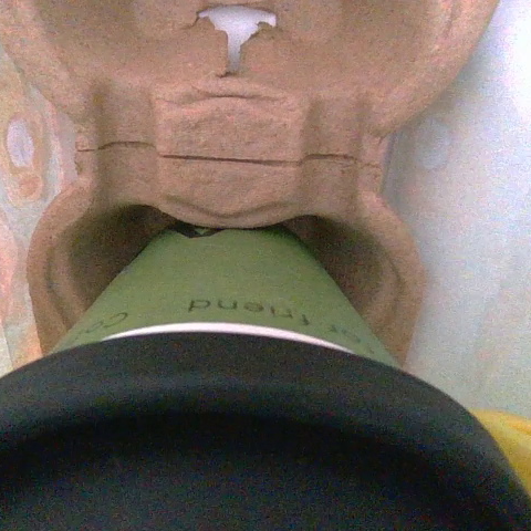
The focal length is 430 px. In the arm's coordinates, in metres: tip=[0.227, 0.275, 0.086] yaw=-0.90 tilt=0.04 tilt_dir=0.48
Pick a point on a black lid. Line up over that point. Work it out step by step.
Black lid: at (165, 430)
Going straight down, the gripper lands at: (230, 277)
Offset right in the picture ≈ -0.009 m
Offset up in the picture ≈ 0.027 m, ignoring height (the point only appears below the landing spot because of the viewpoint)
Picture right, in the arm's axes = (cos(yaw), sin(yaw)) = (cos(-0.90), sin(-0.90)) = (0.622, -0.783)
Picture up, in the arm's axes = (-sin(yaw), cos(yaw)) = (0.783, 0.622)
Move = offset right × picture right + offset up × picture up = -0.009 × (0.622, -0.783) + 0.027 × (0.783, 0.622) = (0.016, 0.024) m
Target = tip + move = (0.227, 0.275) + (0.016, 0.024) = (0.243, 0.299) m
Length of the move = √(0.016² + 0.024²) = 0.029 m
Lined up already (within 0.02 m)? 0.029 ≥ 0.02, so no
